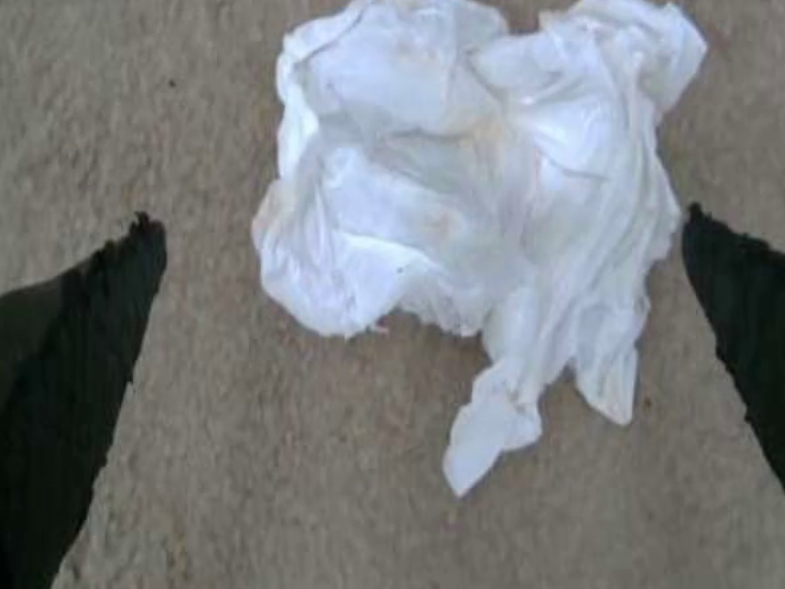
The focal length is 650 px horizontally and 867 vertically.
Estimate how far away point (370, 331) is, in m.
0.174
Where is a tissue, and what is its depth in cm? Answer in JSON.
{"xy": [471, 190], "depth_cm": 15.8}
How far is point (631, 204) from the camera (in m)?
0.157
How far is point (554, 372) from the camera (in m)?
0.163
